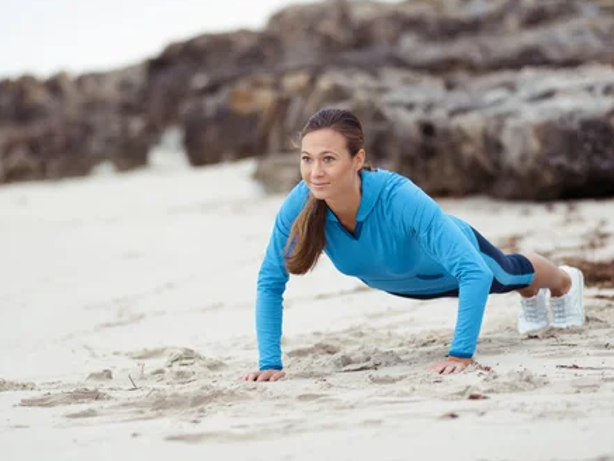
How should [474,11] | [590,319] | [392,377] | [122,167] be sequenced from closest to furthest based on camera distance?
[392,377] → [590,319] → [122,167] → [474,11]

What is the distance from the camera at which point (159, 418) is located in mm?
3507

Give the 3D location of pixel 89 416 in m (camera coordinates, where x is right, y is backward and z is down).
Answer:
(-0.75, -3.63, 0.64)

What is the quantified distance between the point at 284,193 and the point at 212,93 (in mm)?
6941

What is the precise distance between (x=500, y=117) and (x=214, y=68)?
41.0 ft

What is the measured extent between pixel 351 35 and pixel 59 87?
8.52 m

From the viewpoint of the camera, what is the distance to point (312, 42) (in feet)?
66.8

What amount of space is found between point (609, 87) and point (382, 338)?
17.4 feet

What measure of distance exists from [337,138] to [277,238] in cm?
53

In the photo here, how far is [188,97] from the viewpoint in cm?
1930

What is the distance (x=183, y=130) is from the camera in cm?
1624

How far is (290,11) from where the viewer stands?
24.2m

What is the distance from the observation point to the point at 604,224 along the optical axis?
26.5ft

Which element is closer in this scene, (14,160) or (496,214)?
(496,214)

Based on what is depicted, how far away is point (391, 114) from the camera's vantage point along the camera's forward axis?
34.9ft

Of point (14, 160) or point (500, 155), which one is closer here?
point (500, 155)

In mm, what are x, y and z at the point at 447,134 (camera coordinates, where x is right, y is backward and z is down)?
(1333, -10051, -914)

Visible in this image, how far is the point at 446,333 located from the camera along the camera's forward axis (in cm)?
518

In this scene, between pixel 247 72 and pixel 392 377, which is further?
pixel 247 72

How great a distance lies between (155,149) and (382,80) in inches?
184

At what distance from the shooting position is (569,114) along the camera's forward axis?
9133 millimetres

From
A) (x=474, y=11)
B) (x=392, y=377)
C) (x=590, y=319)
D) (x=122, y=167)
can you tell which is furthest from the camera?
(x=474, y=11)

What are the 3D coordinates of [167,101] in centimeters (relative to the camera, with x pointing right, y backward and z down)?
(-265, -1999, -245)
